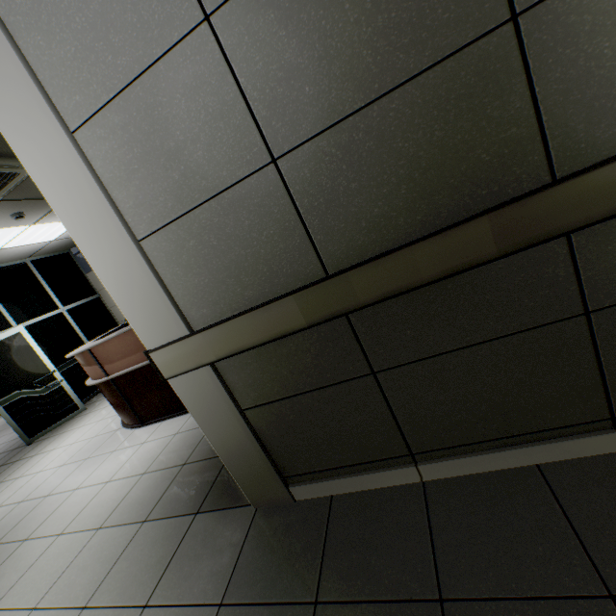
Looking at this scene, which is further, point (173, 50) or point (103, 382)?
point (103, 382)

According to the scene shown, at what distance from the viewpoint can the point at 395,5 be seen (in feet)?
3.03

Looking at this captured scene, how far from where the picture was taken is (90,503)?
2.78 metres

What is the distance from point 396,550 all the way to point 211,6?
2158 mm

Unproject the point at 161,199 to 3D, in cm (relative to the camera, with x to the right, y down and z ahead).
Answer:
(-62, -46, 130)

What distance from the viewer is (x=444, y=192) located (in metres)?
1.07

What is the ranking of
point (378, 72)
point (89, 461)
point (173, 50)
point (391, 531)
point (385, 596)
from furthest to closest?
point (89, 461) > point (391, 531) > point (385, 596) > point (173, 50) > point (378, 72)

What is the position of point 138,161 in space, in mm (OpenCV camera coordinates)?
(-696, -602, 1263)

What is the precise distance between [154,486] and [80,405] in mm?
4781

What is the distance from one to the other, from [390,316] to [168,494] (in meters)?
2.28

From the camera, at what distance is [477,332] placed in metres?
1.23

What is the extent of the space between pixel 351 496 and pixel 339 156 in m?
1.64

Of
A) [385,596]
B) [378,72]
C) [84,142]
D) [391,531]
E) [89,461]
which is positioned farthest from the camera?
[89,461]

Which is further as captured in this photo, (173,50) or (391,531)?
(391,531)

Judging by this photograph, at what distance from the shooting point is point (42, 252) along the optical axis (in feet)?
22.4

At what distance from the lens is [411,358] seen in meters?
1.33

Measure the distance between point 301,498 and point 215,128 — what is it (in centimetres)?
189

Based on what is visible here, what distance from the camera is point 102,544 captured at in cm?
220

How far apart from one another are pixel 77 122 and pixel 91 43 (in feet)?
0.95

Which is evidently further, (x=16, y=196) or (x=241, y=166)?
(x=16, y=196)

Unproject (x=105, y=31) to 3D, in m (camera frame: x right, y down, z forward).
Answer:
(-0.73, -1.00, 1.11)

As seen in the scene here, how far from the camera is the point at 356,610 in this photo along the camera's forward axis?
46.3 inches

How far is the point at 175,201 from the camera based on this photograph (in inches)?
50.9
